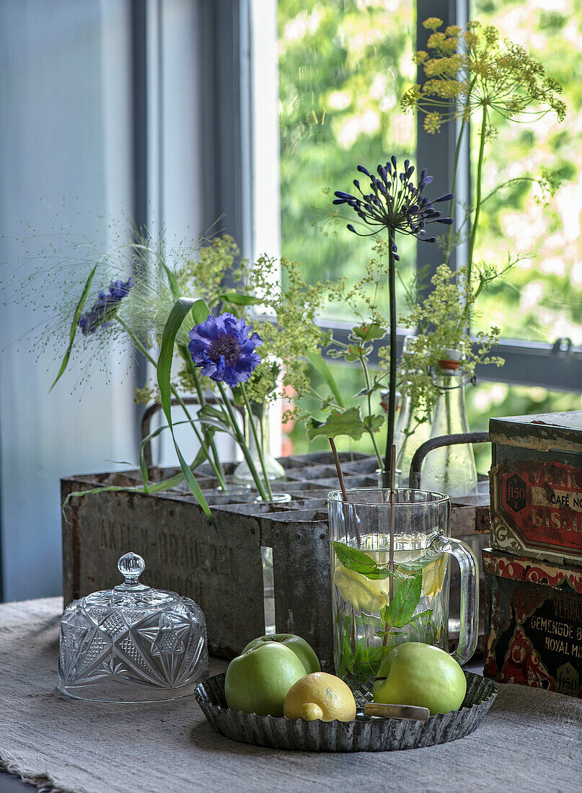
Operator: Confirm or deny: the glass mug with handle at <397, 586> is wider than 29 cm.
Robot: nope
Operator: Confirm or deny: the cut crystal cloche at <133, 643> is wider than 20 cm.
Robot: nope
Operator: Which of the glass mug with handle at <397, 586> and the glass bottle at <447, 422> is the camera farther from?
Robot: glass bottle
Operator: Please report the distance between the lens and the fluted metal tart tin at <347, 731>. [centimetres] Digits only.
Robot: 124.1
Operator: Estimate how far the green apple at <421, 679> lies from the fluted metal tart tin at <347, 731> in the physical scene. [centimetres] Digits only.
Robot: 7.3
